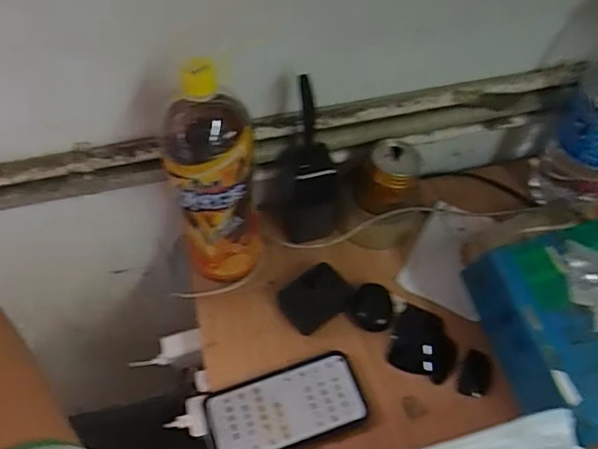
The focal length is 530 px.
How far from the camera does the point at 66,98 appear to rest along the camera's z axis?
50.3cm

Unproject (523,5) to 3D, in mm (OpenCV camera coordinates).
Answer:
(234, -229, 550)

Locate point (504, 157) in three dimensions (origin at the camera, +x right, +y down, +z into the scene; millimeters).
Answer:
(307, -100, 786)

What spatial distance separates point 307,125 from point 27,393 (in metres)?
0.416

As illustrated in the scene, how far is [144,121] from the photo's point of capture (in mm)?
555

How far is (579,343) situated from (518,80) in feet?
1.060

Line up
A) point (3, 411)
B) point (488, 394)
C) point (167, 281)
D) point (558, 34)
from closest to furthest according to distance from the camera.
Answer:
1. point (3, 411)
2. point (488, 394)
3. point (558, 34)
4. point (167, 281)

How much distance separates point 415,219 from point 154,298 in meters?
0.439

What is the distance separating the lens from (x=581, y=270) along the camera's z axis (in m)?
0.523

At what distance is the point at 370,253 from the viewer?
0.680 m

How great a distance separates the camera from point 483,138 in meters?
0.746

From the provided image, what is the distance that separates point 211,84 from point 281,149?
193mm

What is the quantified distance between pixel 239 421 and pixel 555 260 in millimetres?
358

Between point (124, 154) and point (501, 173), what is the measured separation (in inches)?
20.48

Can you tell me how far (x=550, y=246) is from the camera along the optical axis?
0.534 metres

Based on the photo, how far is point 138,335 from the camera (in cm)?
90.9

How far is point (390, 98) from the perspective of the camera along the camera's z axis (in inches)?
24.27

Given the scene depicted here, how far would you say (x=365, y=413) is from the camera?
54.9cm

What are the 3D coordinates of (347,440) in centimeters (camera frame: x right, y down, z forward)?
(4.9, 21.9, 53.4)

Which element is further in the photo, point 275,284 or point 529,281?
point 275,284

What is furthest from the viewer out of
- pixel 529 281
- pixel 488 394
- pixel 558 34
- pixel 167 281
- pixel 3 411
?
pixel 167 281

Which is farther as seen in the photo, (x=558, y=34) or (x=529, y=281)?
(x=558, y=34)

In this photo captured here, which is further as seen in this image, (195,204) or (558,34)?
(558,34)
